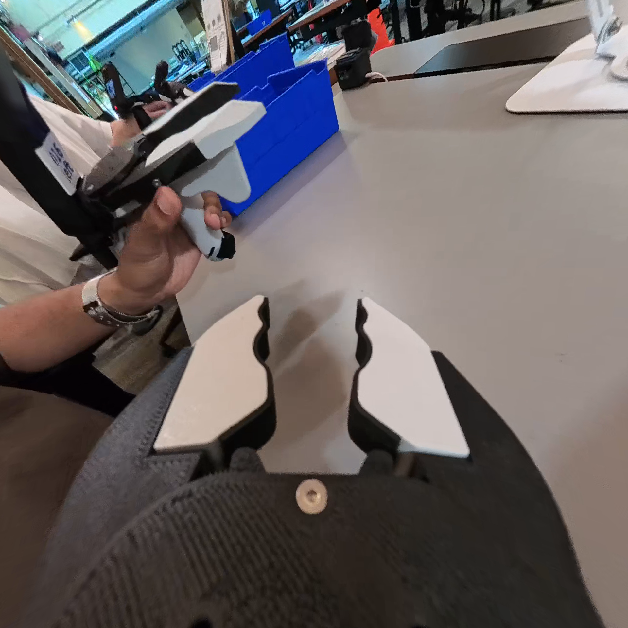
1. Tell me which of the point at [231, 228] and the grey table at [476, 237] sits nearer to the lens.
The grey table at [476, 237] is the nearer one.
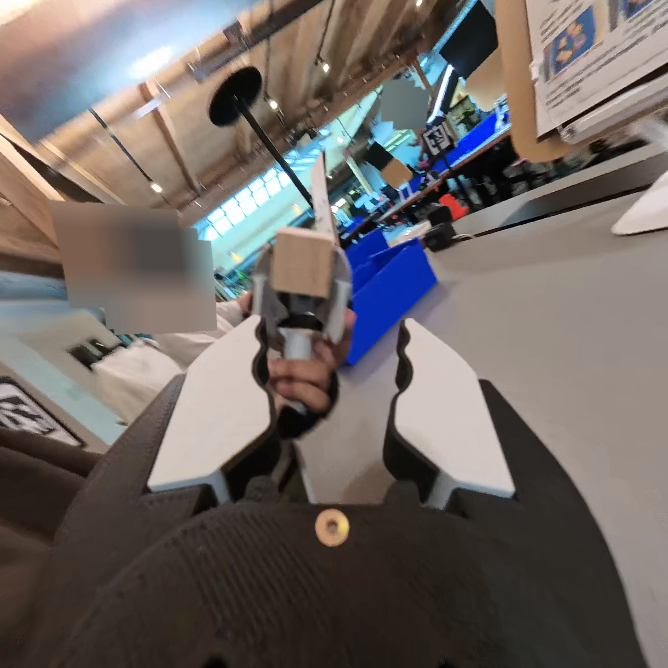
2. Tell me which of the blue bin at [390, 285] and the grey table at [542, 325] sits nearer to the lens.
The grey table is the nearer one.
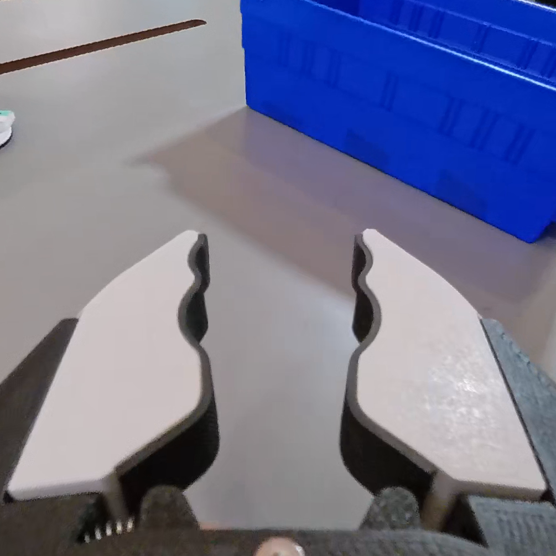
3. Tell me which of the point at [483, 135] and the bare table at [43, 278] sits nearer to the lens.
The bare table at [43, 278] is the nearer one.
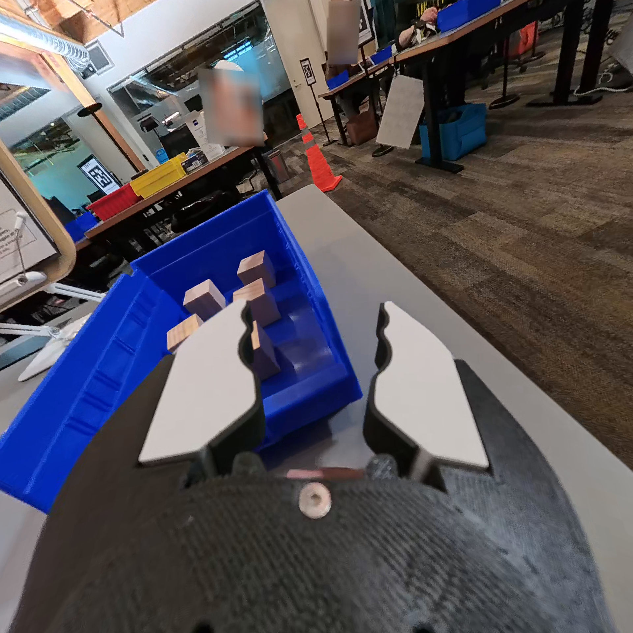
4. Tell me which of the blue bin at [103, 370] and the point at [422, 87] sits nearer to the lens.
The blue bin at [103, 370] is the nearer one.
